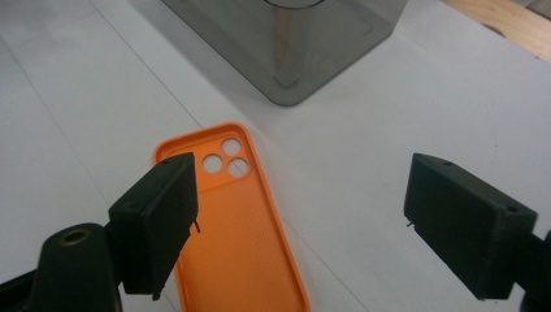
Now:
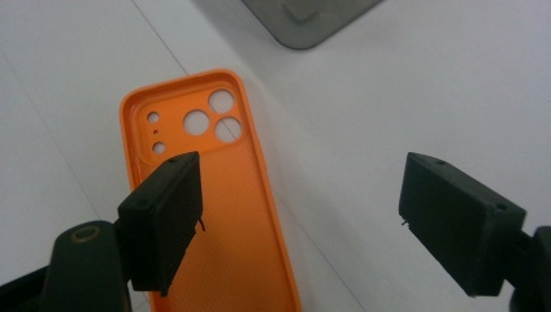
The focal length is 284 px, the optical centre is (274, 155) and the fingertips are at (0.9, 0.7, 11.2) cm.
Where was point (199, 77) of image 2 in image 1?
[213, 129]
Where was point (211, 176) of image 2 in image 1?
[226, 203]
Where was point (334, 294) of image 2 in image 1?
[336, 293]
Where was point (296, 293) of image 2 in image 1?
[305, 294]
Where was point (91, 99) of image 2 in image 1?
[126, 151]
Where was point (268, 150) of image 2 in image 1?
[270, 181]
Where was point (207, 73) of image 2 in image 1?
[219, 125]
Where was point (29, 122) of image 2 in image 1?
[74, 172]
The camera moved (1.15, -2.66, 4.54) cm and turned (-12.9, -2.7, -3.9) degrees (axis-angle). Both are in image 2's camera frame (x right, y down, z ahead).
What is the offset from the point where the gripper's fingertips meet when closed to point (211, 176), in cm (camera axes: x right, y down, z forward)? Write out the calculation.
Match in image 1: (226, 203)
Lens distortion: small
Without the rotation = (226, 203) rotated by (12.9, 2.7, 3.9) degrees = (239, 136)
Parallax in y = 136 - 176 = -40 px
Pixels from centre = 136 - 155 = -19 px
Depth = (focal length · move down - pixels from centre · move ahead) / parallax = (284 · (-2.66) - (-19) · 4.54) / (-40) = (-755.44 - (-86.26)) / (-40) = -669.18 / (-40) = 16.7 cm
Right of the camera = (x - centre x) · depth / focal length = (211 - 274) · 16.7 / 284 = -3.7 cm
Down from the camera = (y - centre y) · depth / focal length = (176 - 155) · 16.7 / 284 = 1.2 cm
From the fingertips = (right, down, depth) - fingertips = (-3.7, 1.2, 16.7) - (0.9, 0.7, 11.2) = (-4.6, 0.5, 5.5) cm
If I closed now, would that point be between the fingertips? no
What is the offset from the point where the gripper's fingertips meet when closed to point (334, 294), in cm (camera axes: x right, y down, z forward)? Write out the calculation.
Match in image 1: (336, 293)
Lens distortion: small
Without the rotation = (336, 293) rotated by (12.9, 2.7, 3.9) degrees = (338, 226)
Parallax in y = 226 - 294 = -68 px
Pixels from centre = 226 - 155 = 71 px
Depth = (focal length · move down - pixels from centre · move ahead) / parallax = (284 · (-2.66) - 71 · 4.54) / (-68) = (-755.44 - 322.34) / (-68) = -1077.78 / (-68) = 15.8 cm
Right of the camera = (x - centre x) · depth / focal length = (334 - 274) · 15.8 / 284 = 3.3 cm
Down from the camera = (y - centre y) · depth / focal length = (294 - 155) · 15.8 / 284 = 7.7 cm
From the fingertips = (right, down, depth) - fingertips = (3.3, 7.7, 15.8) - (0.9, 0.7, 11.2) = (2.4, 7.0, 4.6) cm
If I closed now, would that point be between the fingertips? no
